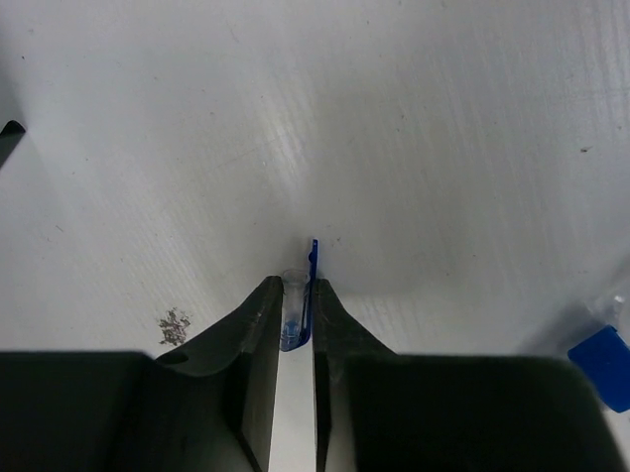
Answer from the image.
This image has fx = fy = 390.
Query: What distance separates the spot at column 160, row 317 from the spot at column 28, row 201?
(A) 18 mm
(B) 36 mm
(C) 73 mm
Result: C
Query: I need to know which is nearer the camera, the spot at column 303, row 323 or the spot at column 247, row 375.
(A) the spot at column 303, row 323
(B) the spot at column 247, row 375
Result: B
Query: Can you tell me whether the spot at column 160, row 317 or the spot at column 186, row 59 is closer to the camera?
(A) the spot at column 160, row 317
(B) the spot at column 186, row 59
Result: B
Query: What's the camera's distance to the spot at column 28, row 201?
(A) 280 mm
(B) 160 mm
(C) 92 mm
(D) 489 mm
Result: B
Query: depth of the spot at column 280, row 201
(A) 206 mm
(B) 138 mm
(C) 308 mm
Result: B
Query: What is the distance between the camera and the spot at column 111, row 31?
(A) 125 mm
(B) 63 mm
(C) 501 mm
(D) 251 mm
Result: A
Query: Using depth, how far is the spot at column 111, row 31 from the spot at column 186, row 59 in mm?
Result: 27 mm
